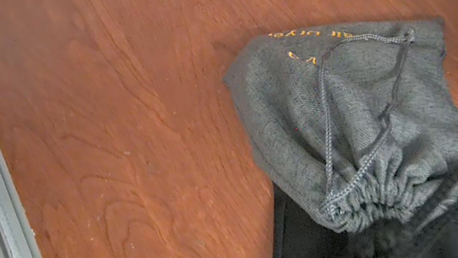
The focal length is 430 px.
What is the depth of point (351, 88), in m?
0.251
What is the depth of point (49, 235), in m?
0.447
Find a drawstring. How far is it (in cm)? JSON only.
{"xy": [335, 198], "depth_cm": 22.4}
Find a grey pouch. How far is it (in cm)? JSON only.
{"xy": [356, 125], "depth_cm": 23.5}
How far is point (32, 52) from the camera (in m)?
0.502
